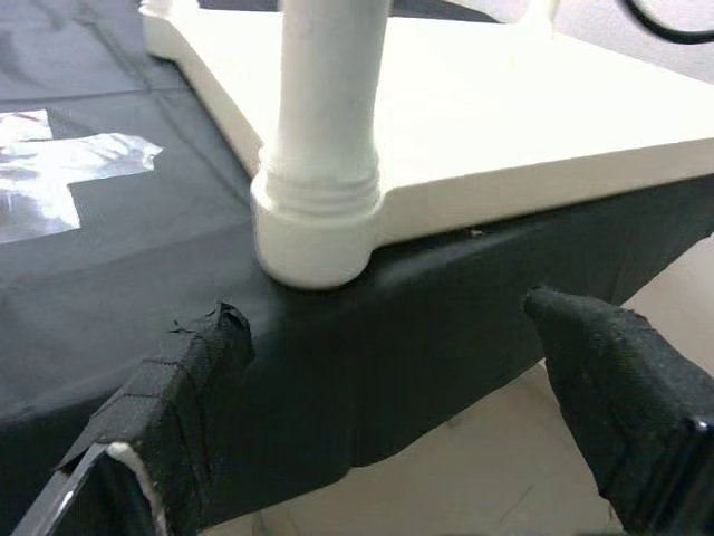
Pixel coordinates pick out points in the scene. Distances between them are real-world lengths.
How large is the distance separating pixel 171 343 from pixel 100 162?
185mm

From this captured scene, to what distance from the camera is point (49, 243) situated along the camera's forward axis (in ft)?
0.57

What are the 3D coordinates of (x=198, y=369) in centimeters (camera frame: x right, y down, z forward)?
(-2.8, 1.8, 7.7)

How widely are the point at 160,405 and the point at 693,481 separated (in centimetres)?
7.6

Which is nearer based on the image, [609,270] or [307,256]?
[307,256]

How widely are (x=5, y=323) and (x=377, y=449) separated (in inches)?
7.12

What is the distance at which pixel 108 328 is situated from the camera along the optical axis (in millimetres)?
147

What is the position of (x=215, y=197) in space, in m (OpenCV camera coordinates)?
(-0.070, -0.033, 0.216)

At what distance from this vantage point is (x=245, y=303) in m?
0.17

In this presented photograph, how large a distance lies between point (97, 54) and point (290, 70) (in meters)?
0.30

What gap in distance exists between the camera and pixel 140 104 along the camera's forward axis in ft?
0.94

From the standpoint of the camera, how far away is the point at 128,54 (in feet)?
1.19

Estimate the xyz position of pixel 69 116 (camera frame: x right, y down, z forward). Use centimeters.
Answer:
(-16.9, -8.6, 26.0)

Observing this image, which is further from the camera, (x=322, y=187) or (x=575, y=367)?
(x=322, y=187)

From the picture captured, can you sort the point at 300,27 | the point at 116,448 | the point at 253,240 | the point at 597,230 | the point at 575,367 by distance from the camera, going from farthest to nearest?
the point at 597,230, the point at 253,240, the point at 300,27, the point at 575,367, the point at 116,448

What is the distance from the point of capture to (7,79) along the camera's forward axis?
0.29 m

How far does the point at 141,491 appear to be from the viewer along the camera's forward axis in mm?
61

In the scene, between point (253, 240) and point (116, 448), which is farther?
point (253, 240)

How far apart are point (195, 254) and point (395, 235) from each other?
0.282 feet

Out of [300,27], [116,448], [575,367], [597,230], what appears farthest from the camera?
[597,230]

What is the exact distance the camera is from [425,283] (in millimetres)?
202

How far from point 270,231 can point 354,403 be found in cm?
9.3

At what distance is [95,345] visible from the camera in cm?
14.1
